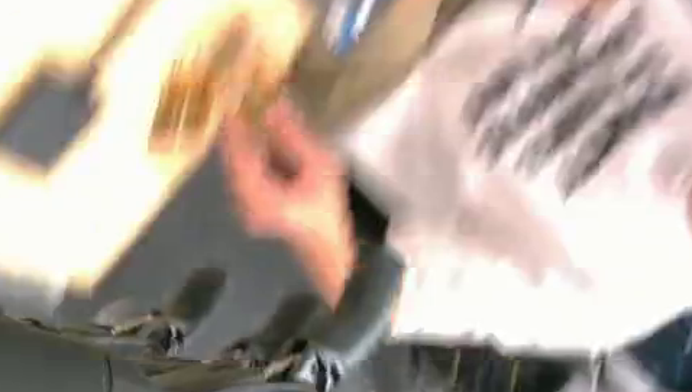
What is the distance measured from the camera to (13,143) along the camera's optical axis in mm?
414

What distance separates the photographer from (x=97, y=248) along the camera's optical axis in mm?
536

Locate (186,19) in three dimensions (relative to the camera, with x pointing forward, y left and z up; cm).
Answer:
(47.0, 12.1, 13.2)

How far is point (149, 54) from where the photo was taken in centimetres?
46.4

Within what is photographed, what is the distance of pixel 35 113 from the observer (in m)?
0.414

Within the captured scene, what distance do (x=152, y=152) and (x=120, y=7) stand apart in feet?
0.448

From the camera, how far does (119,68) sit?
449mm

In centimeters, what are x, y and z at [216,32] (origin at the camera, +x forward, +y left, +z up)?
(50.2, 10.4, 13.0)

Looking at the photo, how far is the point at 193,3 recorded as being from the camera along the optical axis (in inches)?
18.36

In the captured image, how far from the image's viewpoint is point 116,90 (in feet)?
1.503

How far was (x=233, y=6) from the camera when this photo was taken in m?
0.499

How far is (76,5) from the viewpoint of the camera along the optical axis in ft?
1.295

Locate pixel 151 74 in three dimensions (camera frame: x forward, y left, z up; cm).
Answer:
(47.5, 14.9, 9.3)
